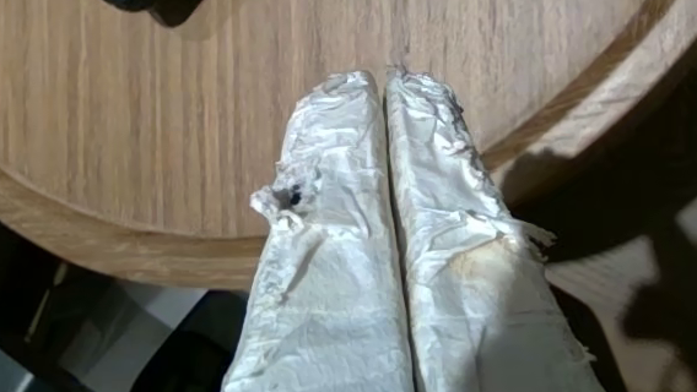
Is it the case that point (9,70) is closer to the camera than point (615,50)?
Nope.
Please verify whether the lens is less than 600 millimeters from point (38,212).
Yep.
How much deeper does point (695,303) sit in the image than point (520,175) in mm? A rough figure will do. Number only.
544
